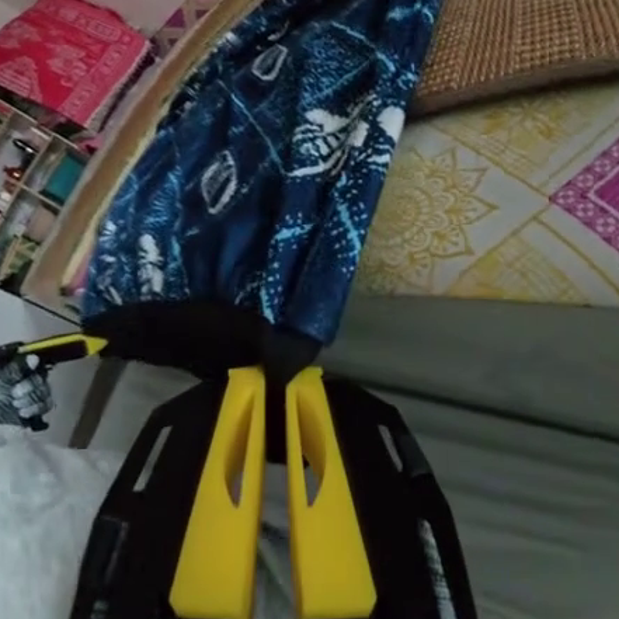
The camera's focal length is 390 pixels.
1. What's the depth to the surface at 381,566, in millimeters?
59 millimeters
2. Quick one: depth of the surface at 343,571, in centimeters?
5.8 centimeters
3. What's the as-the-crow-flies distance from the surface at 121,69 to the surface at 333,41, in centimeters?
277.7 centimeters
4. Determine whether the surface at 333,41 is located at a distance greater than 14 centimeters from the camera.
Yes
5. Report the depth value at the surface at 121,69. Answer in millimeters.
2276 millimeters
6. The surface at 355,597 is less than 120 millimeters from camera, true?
Yes
